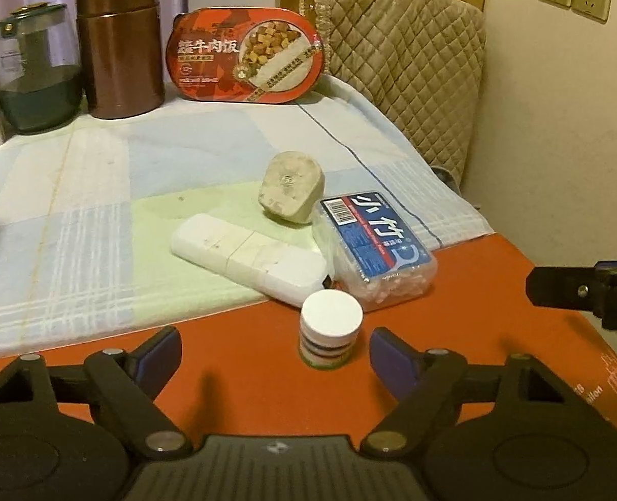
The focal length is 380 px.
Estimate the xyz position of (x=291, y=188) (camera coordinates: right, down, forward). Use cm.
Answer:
(-1.2, -4.5, 27.1)

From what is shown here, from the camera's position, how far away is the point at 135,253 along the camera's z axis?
0.798 ft

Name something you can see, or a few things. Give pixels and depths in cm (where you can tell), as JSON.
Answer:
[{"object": "tall brown metal canister", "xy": [118, 44], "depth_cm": 36.1}, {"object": "quilted tan cover", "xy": [403, 55], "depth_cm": 59.0}, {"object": "soft checked cloth", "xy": [93, 180], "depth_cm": 30.4}, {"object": "oval red meal box", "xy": [247, 55], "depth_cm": 43.3}, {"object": "glass jar", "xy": [35, 70]}, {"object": "small round bottle", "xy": [330, 332], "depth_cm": 17.7}]

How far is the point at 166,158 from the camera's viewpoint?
343mm

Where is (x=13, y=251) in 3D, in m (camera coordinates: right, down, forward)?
(-0.225, 0.002, 0.227)

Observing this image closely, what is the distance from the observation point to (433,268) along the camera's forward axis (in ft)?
0.75

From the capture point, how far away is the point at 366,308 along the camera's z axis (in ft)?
0.74

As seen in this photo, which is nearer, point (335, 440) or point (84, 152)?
point (335, 440)

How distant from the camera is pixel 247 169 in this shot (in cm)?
33.8

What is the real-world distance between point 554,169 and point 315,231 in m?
0.66

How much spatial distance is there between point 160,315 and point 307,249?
0.363 feet

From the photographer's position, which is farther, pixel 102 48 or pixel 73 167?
pixel 102 48

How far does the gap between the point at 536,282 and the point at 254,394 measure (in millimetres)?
147

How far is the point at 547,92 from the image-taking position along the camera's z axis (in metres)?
0.61

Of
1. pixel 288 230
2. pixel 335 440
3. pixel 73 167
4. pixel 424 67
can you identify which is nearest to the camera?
pixel 335 440

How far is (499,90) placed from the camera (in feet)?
2.35

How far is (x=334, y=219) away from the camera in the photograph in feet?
0.80

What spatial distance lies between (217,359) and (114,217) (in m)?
0.15
